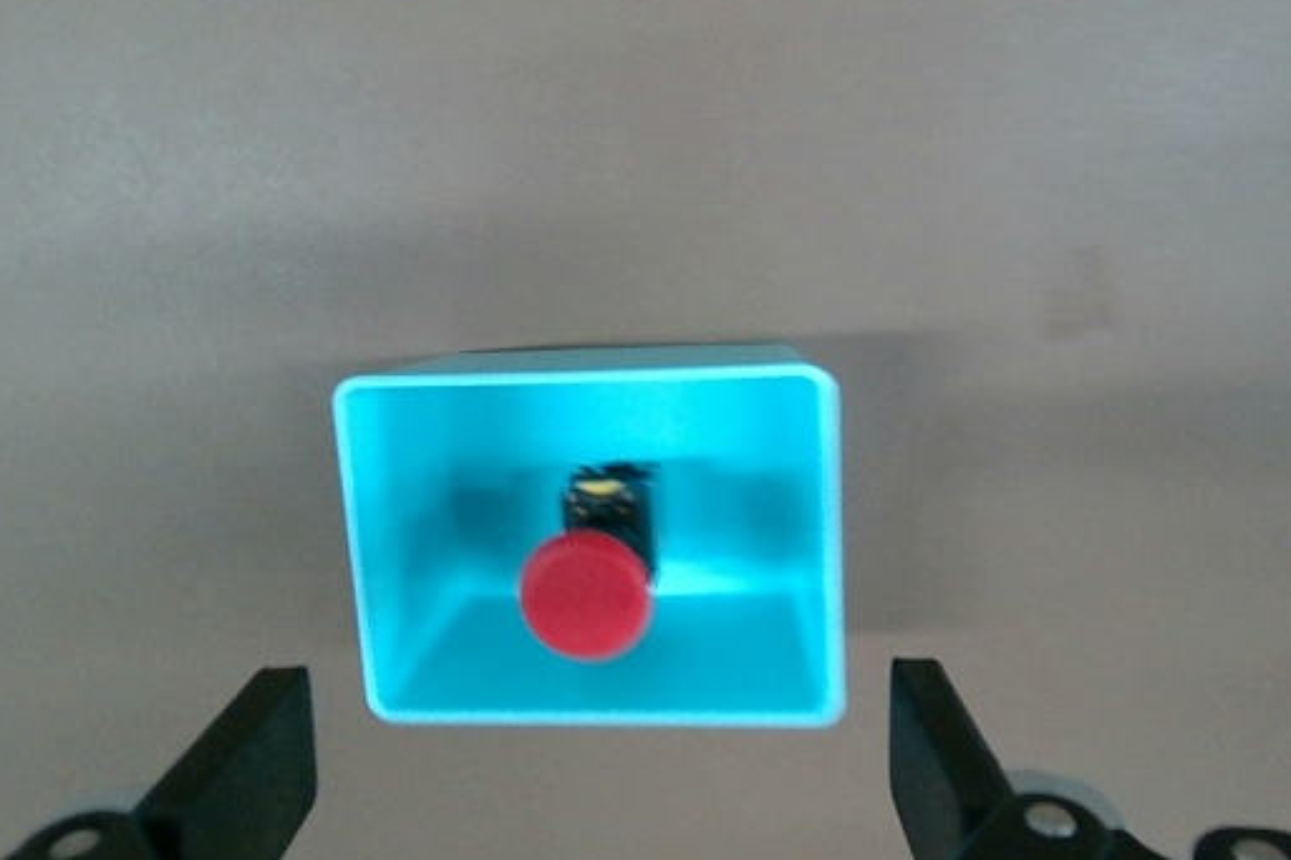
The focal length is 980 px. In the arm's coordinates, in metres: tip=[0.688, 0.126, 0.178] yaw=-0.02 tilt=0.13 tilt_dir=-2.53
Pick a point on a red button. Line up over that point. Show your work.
Red button: pixel (586, 583)
Spot straight below the gripper: (695, 406)
Error right in the picture ≈ -0.024 m
Error up in the picture ≈ -0.029 m
Picture right, in the arm's axes = (cos(yaw), sin(yaw)) = (cos(-0.02), sin(-0.02)) = (1.000, -0.020)
Picture up, in the arm's axes = (-sin(yaw), cos(yaw)) = (0.020, 1.000)
Move = error right * picture right + error up * picture up = -0.024 * (1.000, -0.020) + (-0.029) * (0.020, 1.000) = (-0.025, -0.029) m
Goal = tip + move = (0.688, 0.126) + (-0.025, -0.029) = (0.663, 0.097) m
Length of the move = sqrt((-0.025)^2 + (-0.029)^2) = 0.038 m
Already lined up (within 0.02 m)? 0.038 >= 0.02, so no
